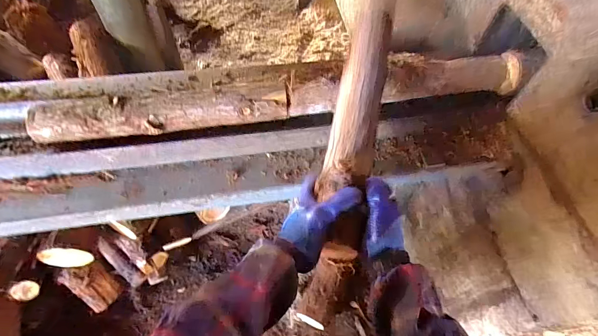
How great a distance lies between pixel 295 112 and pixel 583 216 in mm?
525

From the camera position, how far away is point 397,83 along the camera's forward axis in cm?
68.1

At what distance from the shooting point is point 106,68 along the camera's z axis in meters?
1.207

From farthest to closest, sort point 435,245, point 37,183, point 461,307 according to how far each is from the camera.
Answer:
point 435,245 > point 461,307 > point 37,183

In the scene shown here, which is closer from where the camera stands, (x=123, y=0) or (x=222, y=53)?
(x=123, y=0)

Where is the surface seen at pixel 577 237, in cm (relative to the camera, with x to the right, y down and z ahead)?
(46.8, 11.7, 56.2)

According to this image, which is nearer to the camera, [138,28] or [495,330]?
[495,330]

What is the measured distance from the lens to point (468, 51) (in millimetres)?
788

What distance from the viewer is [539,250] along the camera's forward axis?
2.103ft

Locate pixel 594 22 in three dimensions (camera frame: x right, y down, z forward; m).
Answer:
(0.443, -0.219, 0.503)

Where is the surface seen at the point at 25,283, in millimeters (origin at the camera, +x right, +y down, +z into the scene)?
(-896, 380, 1097)

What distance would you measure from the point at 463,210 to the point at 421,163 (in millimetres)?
302

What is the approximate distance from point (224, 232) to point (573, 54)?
131.4 centimetres

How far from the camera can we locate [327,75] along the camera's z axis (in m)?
0.673

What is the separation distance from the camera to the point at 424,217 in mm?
1089

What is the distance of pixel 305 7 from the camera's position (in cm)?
246.2

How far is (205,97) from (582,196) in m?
0.665

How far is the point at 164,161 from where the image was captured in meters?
0.617

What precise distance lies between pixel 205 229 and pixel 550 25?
1.252 m

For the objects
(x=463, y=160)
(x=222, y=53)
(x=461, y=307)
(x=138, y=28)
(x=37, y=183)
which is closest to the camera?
(x=37, y=183)

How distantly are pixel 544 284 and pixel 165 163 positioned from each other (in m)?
0.750

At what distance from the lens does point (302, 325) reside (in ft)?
4.281

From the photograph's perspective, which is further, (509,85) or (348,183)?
(509,85)
